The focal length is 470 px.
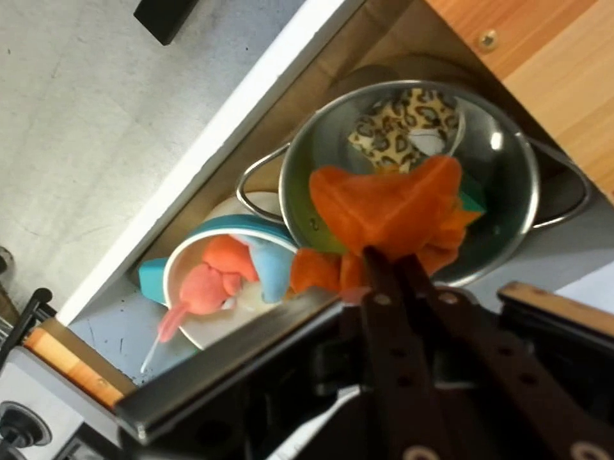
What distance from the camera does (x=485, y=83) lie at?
25.4cm

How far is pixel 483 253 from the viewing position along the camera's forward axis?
26.3 centimetres

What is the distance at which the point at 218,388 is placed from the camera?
0.09 m

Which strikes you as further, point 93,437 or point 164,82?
point 164,82

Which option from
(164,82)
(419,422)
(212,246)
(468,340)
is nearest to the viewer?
(419,422)

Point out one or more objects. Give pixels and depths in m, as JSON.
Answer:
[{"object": "pink toy", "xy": [202, 290], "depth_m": 0.326}, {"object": "dish", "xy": [212, 329], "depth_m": 0.362}, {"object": "orange soft toy", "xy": [391, 211], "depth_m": 0.152}, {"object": "metal pot", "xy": [506, 192], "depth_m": 0.253}]

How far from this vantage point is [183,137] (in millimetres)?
901

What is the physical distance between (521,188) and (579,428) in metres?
0.19

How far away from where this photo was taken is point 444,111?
0.24 meters

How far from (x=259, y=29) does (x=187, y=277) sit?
0.56 meters

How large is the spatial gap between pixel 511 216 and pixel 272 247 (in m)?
0.14

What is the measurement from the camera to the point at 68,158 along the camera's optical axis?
39.89 inches

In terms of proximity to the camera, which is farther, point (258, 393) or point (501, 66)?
point (501, 66)

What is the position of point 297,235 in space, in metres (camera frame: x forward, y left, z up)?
(0.269, 0.005, -0.003)

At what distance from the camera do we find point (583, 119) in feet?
0.55

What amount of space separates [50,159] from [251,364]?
3.580 feet

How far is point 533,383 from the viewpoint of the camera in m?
0.09

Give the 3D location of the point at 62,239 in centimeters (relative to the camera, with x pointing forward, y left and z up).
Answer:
(113.7, 58.4, -2.2)
